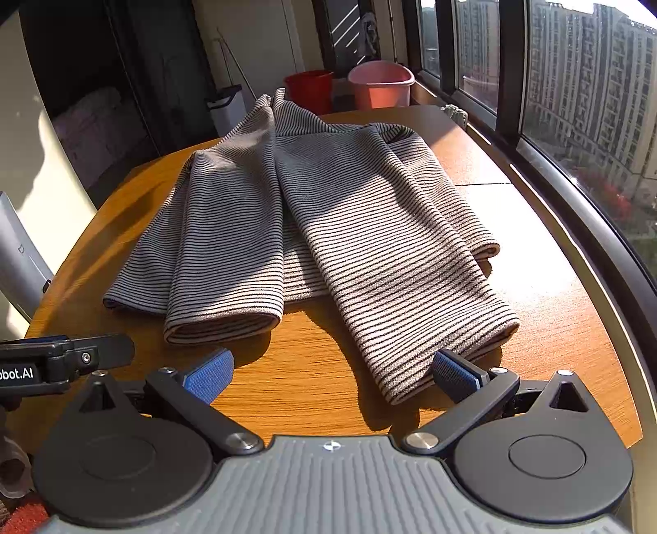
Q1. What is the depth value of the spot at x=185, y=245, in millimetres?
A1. 243 mm

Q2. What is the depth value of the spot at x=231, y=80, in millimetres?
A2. 1819 mm

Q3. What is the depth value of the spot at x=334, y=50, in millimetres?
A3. 1848 mm

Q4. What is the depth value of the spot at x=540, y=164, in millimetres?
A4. 798 mm

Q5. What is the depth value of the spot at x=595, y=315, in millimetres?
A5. 156 mm

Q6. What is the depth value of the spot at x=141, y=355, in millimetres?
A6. 197 mm

